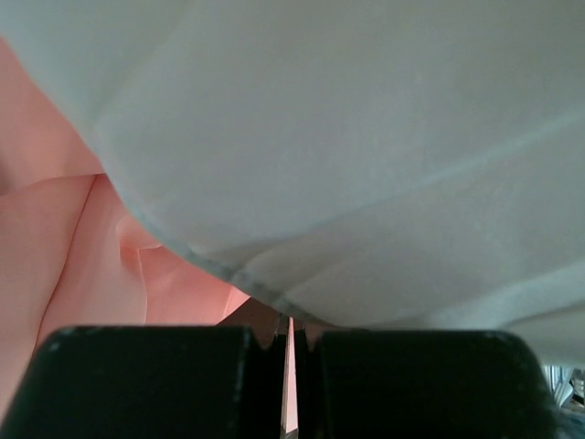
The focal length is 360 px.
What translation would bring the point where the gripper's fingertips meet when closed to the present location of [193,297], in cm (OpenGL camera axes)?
(-5.5, -2.9, -5.4)

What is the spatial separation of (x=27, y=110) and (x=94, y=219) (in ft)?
0.167

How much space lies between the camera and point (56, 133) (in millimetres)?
148

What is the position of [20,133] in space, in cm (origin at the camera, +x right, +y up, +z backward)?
(-10.7, 3.2, -14.1)

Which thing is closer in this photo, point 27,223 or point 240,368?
point 240,368

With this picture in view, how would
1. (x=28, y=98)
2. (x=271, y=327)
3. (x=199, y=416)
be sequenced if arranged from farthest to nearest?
(x=28, y=98) > (x=271, y=327) > (x=199, y=416)

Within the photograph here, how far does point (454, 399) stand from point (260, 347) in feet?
0.070

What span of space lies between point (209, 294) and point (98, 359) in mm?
182

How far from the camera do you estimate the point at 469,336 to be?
0.035 m

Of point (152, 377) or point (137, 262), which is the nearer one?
point (152, 377)

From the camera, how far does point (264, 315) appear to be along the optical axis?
0.285ft

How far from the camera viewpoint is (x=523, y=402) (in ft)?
0.100

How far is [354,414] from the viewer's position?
30mm

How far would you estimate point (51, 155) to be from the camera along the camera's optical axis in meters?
0.149

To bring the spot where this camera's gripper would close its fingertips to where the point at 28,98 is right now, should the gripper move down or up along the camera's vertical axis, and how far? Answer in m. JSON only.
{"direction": "up", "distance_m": 0.063}

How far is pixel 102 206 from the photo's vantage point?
16.6 centimetres

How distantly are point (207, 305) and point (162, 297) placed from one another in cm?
2.9

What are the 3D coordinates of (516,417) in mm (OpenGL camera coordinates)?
(19, -17, -30)

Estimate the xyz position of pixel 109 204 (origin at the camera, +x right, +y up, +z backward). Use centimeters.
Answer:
(-8.6, 0.5, -16.7)

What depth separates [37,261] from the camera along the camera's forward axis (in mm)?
151

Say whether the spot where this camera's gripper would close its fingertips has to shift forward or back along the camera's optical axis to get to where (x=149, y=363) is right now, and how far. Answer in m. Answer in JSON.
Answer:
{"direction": "back", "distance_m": 0.116}

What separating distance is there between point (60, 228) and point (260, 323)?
0.399 feet

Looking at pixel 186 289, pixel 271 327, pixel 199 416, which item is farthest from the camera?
pixel 186 289

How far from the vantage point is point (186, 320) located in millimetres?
203

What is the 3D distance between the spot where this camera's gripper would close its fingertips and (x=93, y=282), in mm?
92

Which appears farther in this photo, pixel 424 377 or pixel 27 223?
pixel 27 223

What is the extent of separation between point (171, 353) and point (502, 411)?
30mm
